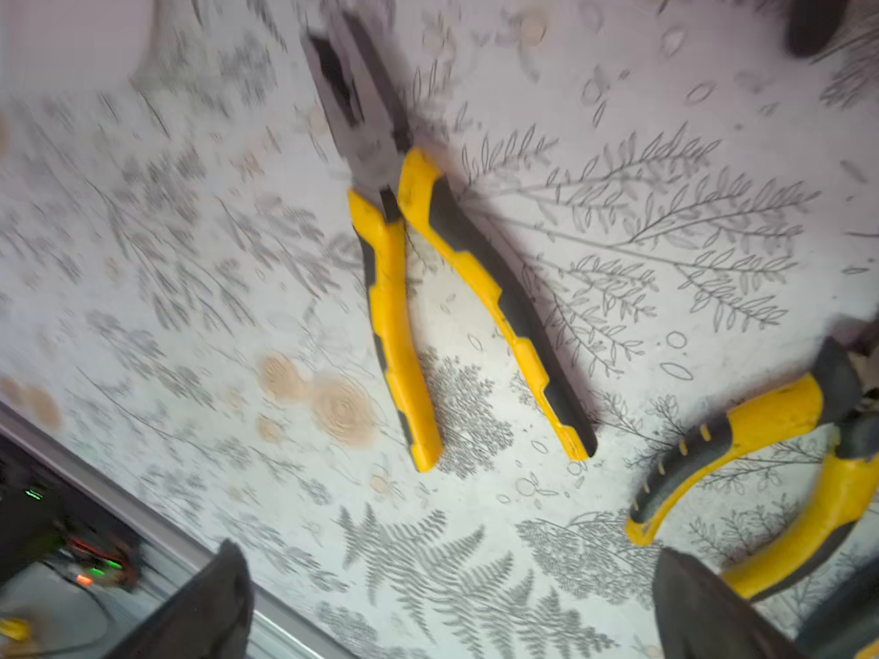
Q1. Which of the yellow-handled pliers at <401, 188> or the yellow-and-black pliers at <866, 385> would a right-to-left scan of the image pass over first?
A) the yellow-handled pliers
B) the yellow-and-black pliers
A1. B) the yellow-and-black pliers

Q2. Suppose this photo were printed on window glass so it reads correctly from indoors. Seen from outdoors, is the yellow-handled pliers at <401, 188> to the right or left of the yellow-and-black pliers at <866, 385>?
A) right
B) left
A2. A) right

